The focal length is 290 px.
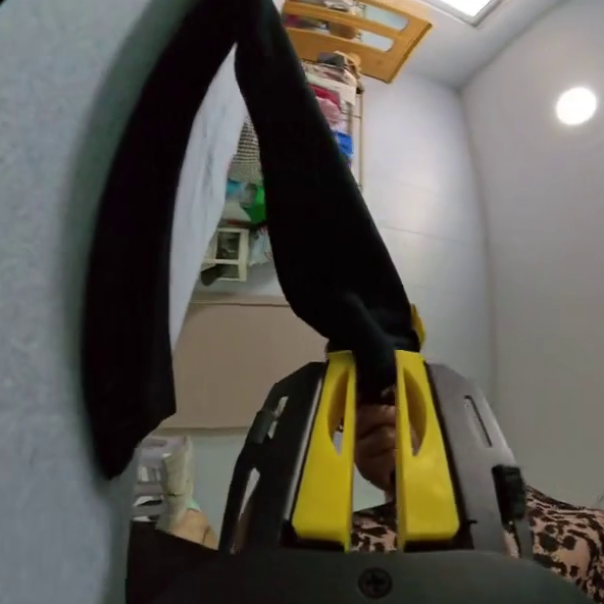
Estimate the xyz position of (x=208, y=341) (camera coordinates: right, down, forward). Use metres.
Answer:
(-0.978, 0.373, 2.968)

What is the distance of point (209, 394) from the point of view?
2.867 m

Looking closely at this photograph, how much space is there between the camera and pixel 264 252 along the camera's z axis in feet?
9.054

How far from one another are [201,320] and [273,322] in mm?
762

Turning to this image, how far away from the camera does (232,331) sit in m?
3.025

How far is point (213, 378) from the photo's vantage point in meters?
2.901

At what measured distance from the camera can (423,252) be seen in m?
3.514

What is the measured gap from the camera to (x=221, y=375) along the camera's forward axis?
2919 mm

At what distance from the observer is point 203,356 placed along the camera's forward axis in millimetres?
2925

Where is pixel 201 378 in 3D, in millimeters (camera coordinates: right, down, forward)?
(-1061, 732, 2882)

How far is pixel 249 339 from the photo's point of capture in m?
3.039

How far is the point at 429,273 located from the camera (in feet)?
11.416

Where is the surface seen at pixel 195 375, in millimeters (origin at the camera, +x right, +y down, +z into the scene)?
(-1124, 708, 2875)

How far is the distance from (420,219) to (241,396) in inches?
121.50
